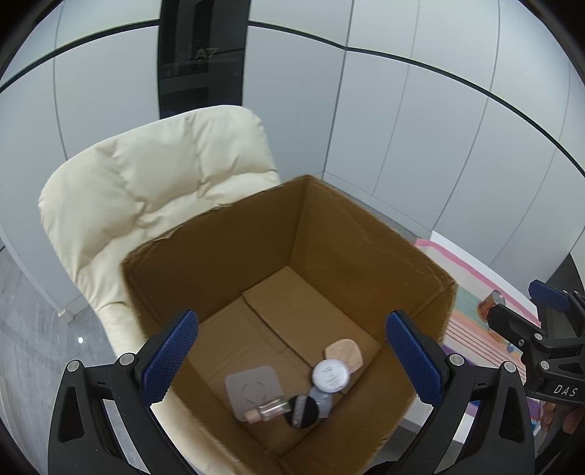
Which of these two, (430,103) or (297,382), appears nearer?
(297,382)

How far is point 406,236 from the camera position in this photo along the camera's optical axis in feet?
4.335

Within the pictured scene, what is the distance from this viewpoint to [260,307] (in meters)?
0.399

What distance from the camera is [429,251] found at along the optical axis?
0.528 m

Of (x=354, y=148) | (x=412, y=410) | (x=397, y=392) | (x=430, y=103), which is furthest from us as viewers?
(x=354, y=148)

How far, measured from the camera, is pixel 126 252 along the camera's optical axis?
1.027 ft

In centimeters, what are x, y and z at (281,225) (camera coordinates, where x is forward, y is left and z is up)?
(37.3, 1.6, 3.6)

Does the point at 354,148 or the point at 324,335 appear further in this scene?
the point at 354,148

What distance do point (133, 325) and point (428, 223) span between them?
149.6cm

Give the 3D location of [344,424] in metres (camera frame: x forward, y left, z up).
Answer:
(0.195, -0.062, -0.207)

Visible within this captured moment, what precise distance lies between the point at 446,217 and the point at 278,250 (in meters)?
1.211

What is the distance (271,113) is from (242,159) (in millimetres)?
708

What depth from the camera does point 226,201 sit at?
1.555 feet

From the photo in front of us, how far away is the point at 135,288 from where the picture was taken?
0.203m

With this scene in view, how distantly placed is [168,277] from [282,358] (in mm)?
226

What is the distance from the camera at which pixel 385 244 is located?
296 mm

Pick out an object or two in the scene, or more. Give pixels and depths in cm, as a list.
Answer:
- peach puff (346, 353): 34.2 cm
- open cardboard box (366, 227): 30.9 cm
- white-lidded jar (330, 375): 30.1 cm
- grey square compact (254, 387): 27.9 cm
- cream padded chair (146, 175): 33.8 cm
- small tube (267, 411): 24.1 cm

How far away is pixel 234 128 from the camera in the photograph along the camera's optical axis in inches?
16.88
